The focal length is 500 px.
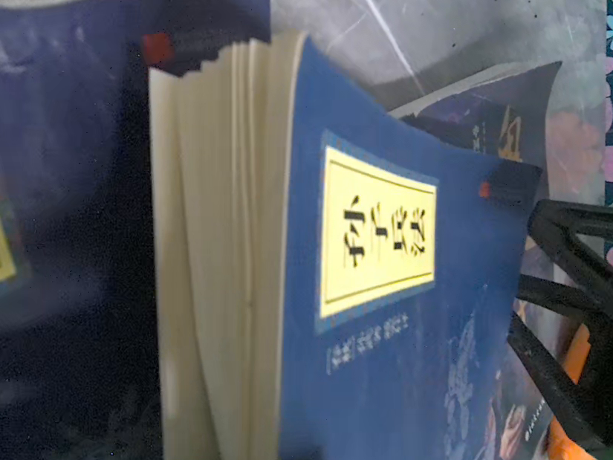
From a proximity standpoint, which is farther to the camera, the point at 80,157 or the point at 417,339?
the point at 417,339

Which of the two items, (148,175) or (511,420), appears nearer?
(148,175)

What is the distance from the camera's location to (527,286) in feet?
0.805

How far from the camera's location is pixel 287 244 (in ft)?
0.260

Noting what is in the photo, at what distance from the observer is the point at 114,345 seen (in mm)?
104

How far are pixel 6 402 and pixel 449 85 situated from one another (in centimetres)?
21.7

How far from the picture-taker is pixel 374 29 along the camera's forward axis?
0.192 m

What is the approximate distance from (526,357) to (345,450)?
0.522ft

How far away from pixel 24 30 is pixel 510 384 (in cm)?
27.4

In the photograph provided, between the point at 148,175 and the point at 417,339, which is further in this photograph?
the point at 417,339

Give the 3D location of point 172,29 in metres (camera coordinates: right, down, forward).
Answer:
(-0.029, -0.040, 0.104)

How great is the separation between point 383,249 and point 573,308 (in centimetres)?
16.1

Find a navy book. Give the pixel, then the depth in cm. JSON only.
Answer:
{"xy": [397, 384], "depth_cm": 13.3}

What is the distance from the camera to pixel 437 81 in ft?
0.763

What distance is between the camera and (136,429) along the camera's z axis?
111mm

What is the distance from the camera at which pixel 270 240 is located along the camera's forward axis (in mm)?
79

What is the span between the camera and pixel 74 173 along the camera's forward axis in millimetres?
92

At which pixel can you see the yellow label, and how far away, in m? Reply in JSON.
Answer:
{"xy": [379, 230], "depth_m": 0.118}

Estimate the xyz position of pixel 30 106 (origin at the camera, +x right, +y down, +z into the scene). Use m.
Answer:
(-0.048, -0.020, 0.083)
